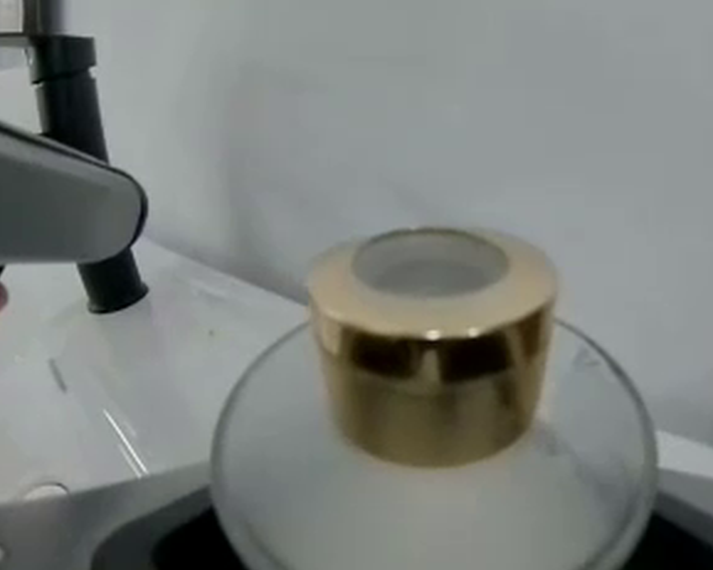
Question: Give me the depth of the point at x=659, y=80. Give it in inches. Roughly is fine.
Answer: 3

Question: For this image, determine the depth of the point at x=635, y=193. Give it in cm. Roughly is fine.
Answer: 10

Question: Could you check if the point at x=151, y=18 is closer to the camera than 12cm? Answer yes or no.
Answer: no

